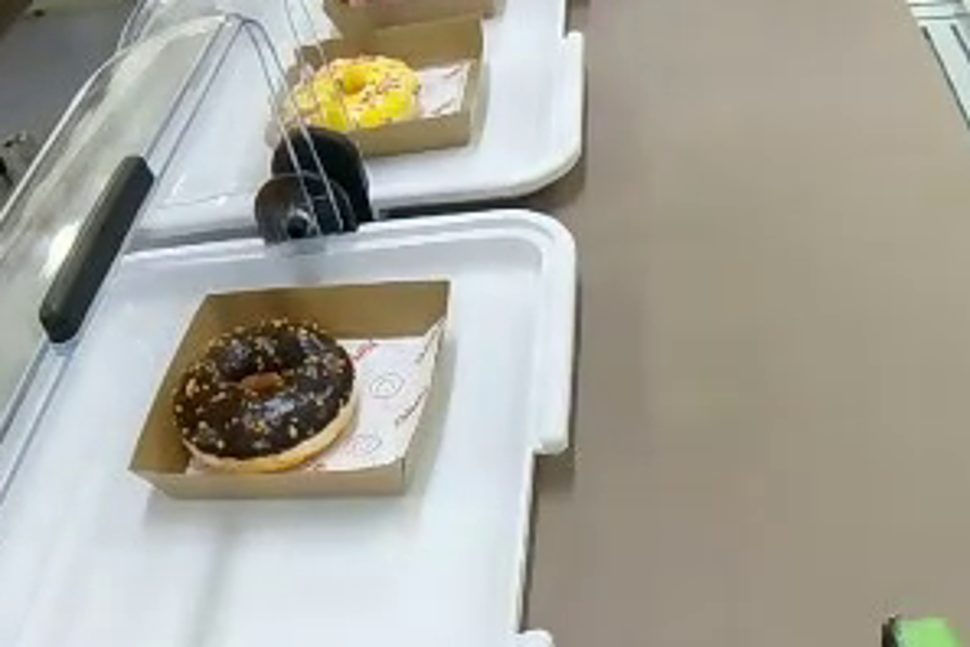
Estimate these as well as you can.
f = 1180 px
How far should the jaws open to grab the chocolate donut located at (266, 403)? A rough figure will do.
Around 90 mm, I'd say.

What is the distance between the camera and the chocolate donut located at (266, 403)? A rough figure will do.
Roughly 569 mm from the viewpoint.

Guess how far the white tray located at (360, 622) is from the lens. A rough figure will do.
495 mm from the camera.

